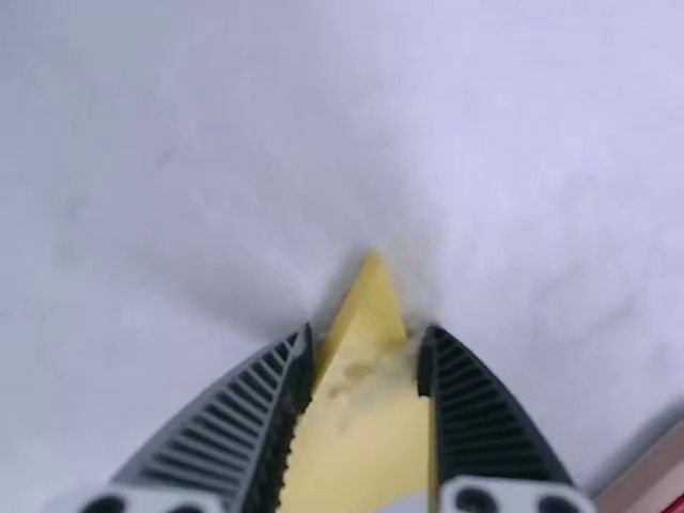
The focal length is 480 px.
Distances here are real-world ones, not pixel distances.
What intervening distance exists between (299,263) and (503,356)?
5.8 cm

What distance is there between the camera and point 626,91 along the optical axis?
0.312ft

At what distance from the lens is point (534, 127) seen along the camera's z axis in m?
0.099

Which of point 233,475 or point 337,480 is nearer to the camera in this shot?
point 233,475

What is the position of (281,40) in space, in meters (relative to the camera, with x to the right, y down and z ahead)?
(-0.009, -0.040, 0.092)

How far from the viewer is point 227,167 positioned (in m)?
0.103

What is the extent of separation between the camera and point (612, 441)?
13.7 cm

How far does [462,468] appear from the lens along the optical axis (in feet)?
0.278

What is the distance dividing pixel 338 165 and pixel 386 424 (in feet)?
0.241

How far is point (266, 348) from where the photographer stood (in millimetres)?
112

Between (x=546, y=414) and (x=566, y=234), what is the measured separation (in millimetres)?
54

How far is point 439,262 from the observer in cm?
11.5

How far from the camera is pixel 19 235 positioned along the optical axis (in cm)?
11.3

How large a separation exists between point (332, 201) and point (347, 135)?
15 mm

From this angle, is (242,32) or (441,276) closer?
(242,32)

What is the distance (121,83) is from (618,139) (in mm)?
100

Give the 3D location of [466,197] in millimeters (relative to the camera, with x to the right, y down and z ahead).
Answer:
(30, -12, 107)

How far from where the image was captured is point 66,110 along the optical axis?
9.9 cm

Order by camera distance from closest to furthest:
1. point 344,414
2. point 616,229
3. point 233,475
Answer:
point 233,475
point 616,229
point 344,414

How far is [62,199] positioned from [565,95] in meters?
0.108

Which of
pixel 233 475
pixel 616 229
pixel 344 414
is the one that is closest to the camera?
pixel 233 475

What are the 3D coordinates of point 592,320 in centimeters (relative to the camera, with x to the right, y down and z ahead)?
(6.4, 1.7, 12.0)

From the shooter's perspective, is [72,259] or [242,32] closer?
[242,32]
